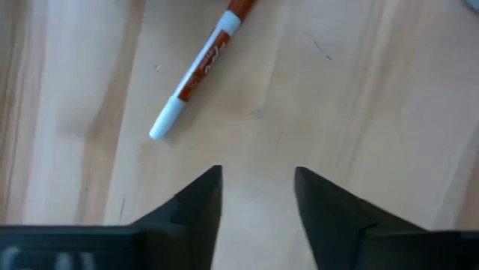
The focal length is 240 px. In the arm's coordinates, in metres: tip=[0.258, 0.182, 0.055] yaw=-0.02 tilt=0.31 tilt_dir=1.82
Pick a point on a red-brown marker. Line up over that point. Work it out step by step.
Red-brown marker: at (185, 88)
Spot straight below the gripper: (263, 163)
Offset right in the image ≈ -0.049 m
Offset up in the image ≈ 0.048 m
Image right, in the arm's axes = (cos(yaw), sin(yaw)) = (cos(-0.02), sin(-0.02)) = (1.000, -0.020)
Image up, in the arm's axes = (-sin(yaw), cos(yaw)) = (0.020, 1.000)
Move = offset right * image right + offset up * image up = -0.049 * (1.000, -0.020) + 0.048 * (0.020, 1.000) = (-0.048, 0.049) m
New position = tip + move = (0.258, 0.182) + (-0.048, 0.049) = (0.210, 0.231) m
Length of the move = sqrt((-0.048)^2 + 0.049^2) = 0.069 m
Lined up before moving (within 0.02 m)? 0.069 >= 0.02, so no
